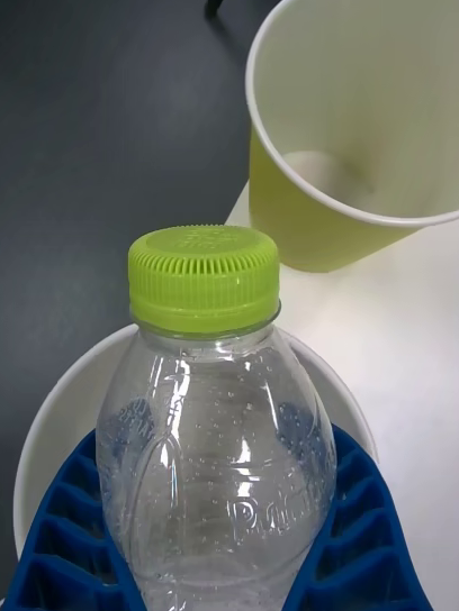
camera depth of point x=345, y=58 (inches): 15
depth of point x=104, y=226 (inches): 49
point x=205, y=171 z-depth (inches): 51
camera range to point x=329, y=227 (inches): 13
